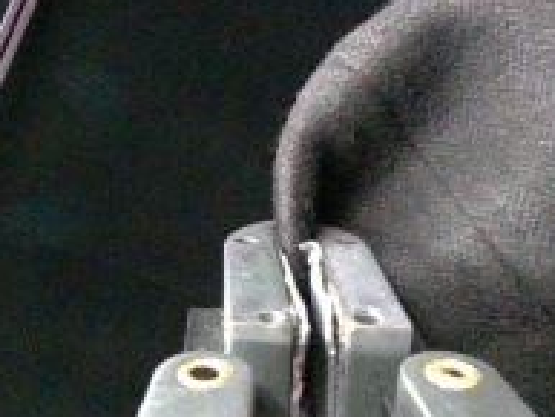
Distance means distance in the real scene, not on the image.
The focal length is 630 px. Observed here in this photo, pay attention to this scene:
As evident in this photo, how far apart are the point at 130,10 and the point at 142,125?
0.215 m

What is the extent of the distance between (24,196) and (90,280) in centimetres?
21.1

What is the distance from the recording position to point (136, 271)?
126.6 cm

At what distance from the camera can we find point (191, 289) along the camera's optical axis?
4.334 ft

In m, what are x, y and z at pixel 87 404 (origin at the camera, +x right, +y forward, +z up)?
(-0.400, 1.273, -0.412)

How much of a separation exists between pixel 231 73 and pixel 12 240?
541 millimetres

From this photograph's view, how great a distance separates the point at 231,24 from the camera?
49.54 inches

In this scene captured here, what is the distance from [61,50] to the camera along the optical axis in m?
1.135

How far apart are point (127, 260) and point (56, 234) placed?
15.3 cm

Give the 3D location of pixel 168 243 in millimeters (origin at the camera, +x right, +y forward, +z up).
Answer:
(-228, 1282, -72)

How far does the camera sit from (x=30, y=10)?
1069 millimetres

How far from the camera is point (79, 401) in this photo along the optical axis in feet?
4.150

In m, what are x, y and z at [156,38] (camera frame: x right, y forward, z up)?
(-0.234, 1.204, 0.326)

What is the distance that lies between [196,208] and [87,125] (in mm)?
277

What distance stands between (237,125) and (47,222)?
428 mm

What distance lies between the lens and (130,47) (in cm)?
118.6

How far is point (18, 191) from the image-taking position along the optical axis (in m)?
1.146

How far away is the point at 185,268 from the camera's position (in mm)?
1308
